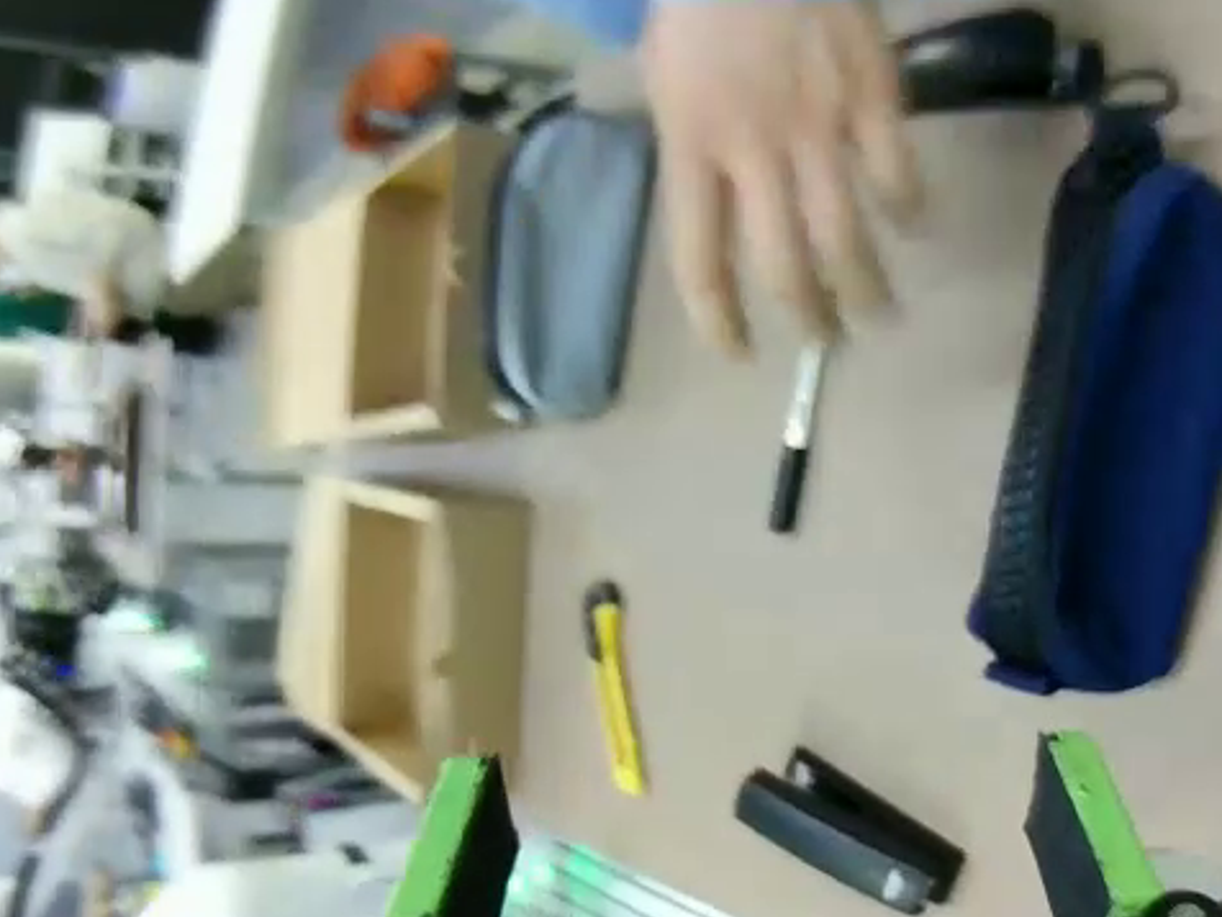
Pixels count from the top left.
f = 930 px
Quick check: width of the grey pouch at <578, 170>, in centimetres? 10 cm
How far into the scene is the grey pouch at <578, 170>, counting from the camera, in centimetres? 59 cm
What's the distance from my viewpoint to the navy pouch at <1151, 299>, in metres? 0.32 m
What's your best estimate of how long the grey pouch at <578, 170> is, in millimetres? 215 mm
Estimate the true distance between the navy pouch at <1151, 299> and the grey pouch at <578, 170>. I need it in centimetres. 40 cm
